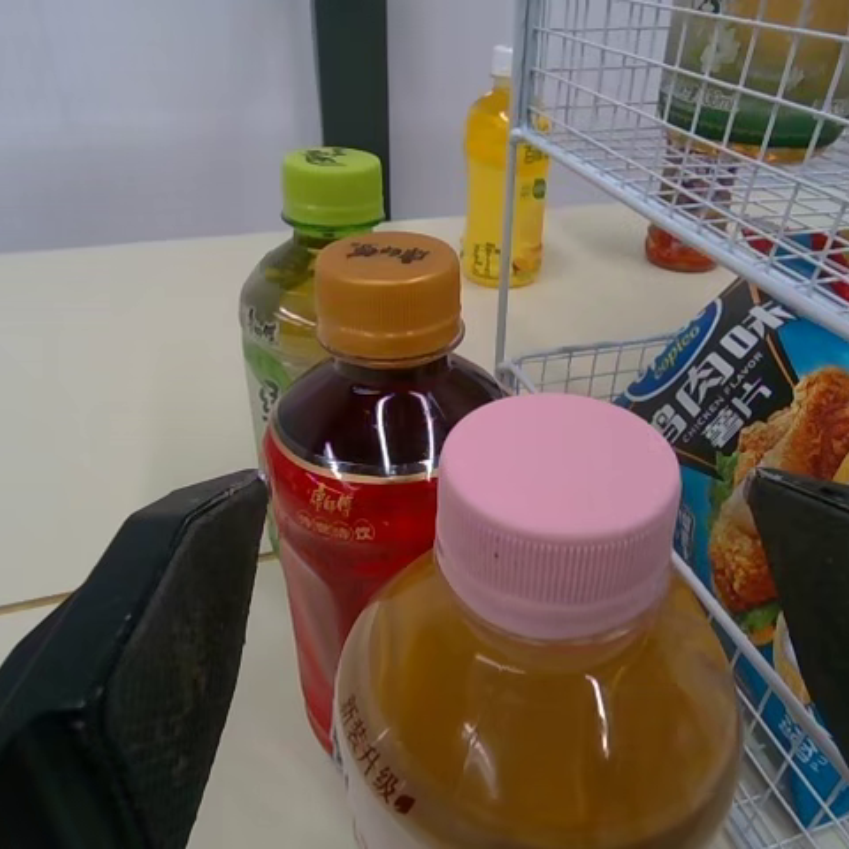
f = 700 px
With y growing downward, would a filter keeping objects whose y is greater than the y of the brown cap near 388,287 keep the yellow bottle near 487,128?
no
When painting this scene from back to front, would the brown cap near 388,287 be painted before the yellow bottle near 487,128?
no
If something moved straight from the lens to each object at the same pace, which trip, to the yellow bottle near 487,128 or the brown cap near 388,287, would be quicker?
the brown cap
